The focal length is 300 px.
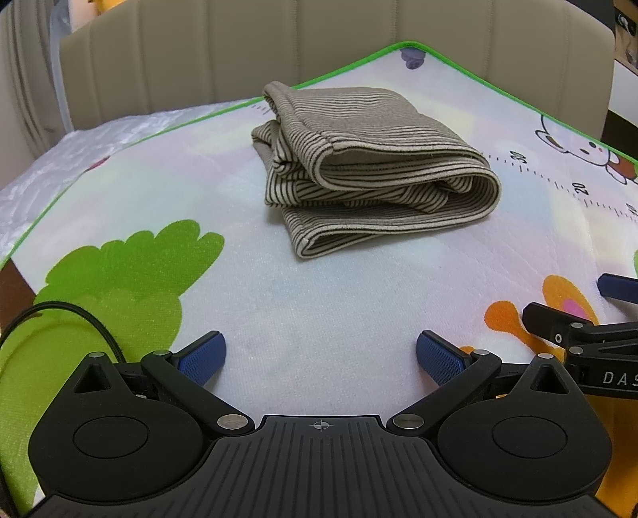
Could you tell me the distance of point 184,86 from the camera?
51.5 centimetres

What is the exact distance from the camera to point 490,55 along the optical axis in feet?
1.271

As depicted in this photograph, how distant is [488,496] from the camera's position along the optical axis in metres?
0.035

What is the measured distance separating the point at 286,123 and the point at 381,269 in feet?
0.371

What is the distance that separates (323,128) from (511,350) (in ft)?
0.555

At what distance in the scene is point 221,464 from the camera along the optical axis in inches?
1.83

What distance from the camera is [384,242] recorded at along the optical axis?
0.657 feet

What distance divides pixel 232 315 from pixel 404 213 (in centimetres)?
13.4

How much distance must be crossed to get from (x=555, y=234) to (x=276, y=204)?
236mm

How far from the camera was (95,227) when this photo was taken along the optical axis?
0.709 ft

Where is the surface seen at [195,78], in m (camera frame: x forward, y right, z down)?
(0.502, -0.262, -0.395)

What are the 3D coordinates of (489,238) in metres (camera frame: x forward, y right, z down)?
(0.199, 0.128, -0.021)

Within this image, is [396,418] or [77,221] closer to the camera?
[396,418]

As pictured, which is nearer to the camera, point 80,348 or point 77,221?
point 80,348

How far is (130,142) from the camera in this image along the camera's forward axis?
39.8 centimetres

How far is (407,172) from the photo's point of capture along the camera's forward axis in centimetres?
17.7

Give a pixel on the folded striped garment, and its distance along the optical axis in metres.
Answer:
[371,167], 0.174 metres

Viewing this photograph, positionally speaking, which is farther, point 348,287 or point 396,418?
point 348,287
